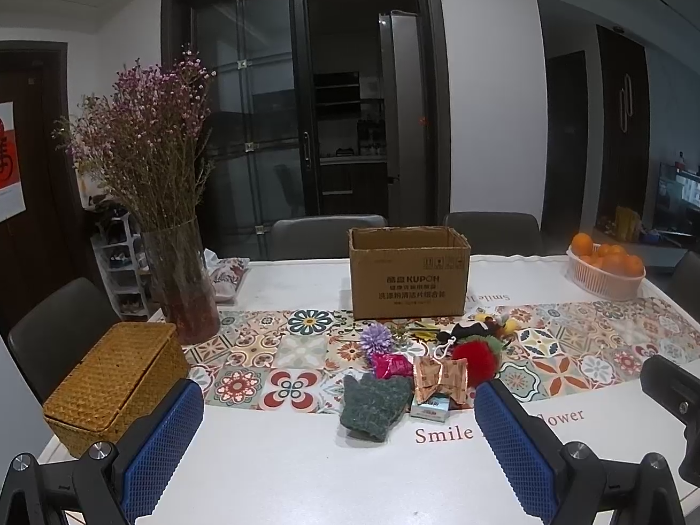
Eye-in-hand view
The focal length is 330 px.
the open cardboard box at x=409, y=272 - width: 0.231 m
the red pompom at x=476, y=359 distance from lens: 0.460 m
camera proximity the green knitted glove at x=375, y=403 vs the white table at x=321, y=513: the white table
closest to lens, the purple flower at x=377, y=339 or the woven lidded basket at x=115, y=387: the woven lidded basket
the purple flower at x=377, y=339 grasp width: 0.057 m
